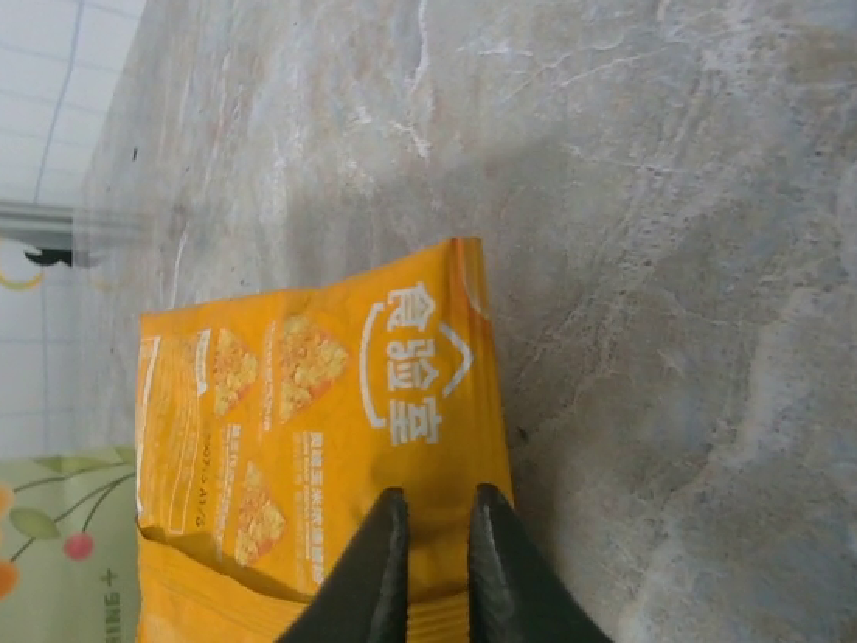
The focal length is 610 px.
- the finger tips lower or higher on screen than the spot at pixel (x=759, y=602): Higher.
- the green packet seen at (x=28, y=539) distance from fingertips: 11.0 in.
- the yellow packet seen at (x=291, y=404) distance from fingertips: 1.6 in.
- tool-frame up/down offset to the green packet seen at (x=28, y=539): Down: 6.1 in.
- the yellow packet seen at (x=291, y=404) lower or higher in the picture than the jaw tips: Higher.
